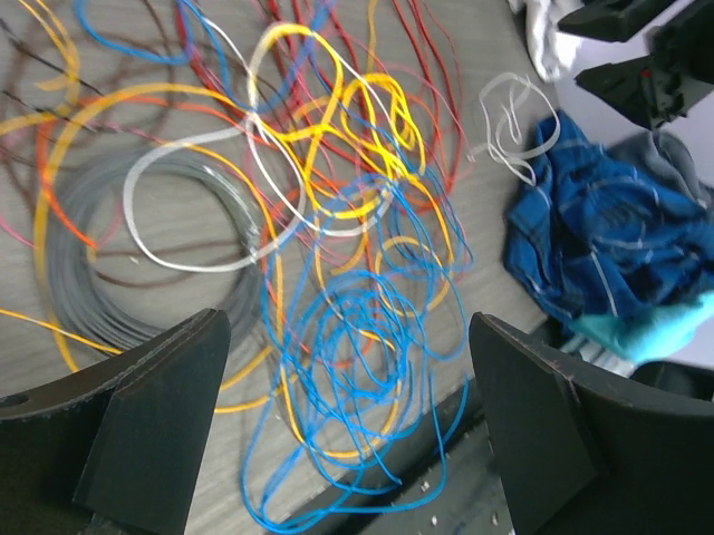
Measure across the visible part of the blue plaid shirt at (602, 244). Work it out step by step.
Real size: about 22.0 cm
Edges: (522, 190), (684, 300)
Apparent size = sqrt((684 - 522)^2 + (300 - 190)^2) = 196 px
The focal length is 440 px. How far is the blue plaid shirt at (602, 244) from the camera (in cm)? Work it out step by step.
Depth = focal length * real size / apparent size = 440 * 22.0 / 196 = 49.4 cm
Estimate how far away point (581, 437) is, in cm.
7.7
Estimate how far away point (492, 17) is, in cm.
52.1
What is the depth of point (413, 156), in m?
0.383
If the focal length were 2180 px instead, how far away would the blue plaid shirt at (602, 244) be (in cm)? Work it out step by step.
Depth = focal length * real size / apparent size = 2180 * 22.0 / 196 = 244.7 cm
